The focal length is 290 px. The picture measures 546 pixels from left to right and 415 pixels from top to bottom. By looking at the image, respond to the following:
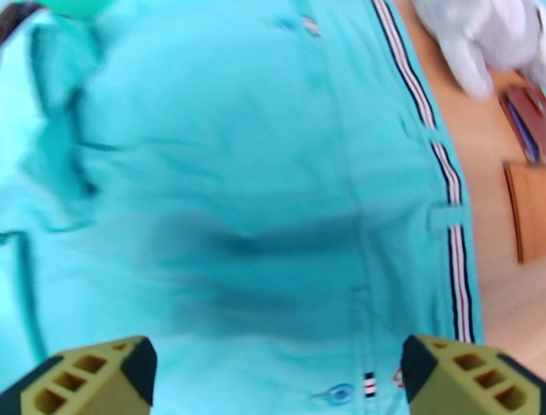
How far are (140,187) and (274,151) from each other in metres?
0.087

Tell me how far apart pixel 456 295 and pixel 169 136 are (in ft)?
0.723

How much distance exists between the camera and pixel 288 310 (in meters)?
0.155

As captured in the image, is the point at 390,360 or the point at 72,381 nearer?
the point at 72,381

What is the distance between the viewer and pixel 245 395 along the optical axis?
0.145 m

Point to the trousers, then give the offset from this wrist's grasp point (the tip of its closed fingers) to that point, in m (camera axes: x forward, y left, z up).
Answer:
(239, 170), offset (0.078, 0.028, 0.075)

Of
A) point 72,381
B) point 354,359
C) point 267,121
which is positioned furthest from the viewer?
point 267,121

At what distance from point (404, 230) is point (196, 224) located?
0.409 ft

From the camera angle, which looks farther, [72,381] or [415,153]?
[415,153]

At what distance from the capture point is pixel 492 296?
0.551 feet

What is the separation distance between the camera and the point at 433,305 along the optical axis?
160 millimetres

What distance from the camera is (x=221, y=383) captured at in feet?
0.479

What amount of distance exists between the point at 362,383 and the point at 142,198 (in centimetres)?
17.8

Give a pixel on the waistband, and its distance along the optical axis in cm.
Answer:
(450, 225), 17.0 cm

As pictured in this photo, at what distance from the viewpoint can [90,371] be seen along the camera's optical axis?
0.212 ft

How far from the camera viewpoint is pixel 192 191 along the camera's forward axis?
0.538ft

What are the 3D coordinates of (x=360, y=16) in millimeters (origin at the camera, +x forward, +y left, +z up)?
(199, -68, 173)

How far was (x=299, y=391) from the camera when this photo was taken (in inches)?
5.82

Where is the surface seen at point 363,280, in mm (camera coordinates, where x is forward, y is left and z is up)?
(160, -47, -39)
